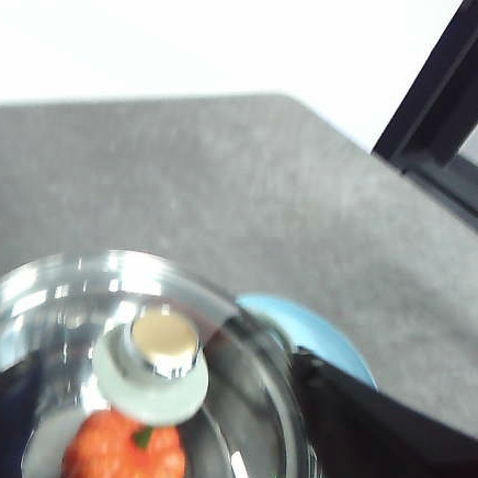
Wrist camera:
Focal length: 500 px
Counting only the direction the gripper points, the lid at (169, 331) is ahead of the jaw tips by 13 cm.
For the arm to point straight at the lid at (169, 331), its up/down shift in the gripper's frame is 6 cm down.
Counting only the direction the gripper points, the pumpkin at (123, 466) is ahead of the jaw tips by 13 cm.
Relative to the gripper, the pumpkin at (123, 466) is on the left.
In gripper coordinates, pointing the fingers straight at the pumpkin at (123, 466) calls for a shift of 3 cm to the left and 15 cm down.
